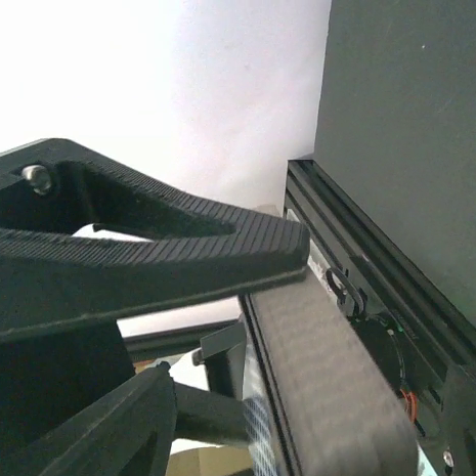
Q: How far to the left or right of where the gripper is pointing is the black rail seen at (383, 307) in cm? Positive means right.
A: 6.5
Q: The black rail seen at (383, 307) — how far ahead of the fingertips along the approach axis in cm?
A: 21.1
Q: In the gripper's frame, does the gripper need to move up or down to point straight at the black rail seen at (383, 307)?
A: down
